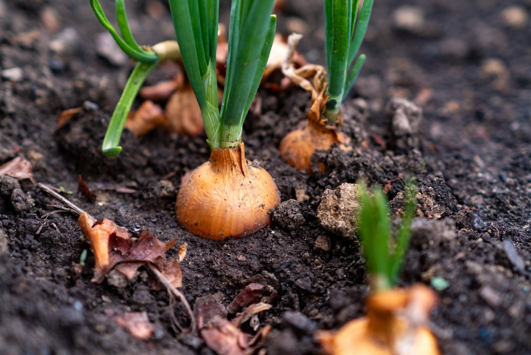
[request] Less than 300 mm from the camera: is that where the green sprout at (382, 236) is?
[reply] yes
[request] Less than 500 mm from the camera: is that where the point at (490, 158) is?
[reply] yes
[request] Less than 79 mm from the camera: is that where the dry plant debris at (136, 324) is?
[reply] no
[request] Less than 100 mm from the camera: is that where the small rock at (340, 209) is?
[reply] no
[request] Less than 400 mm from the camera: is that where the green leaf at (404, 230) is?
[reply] yes
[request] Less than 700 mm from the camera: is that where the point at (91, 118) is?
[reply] yes
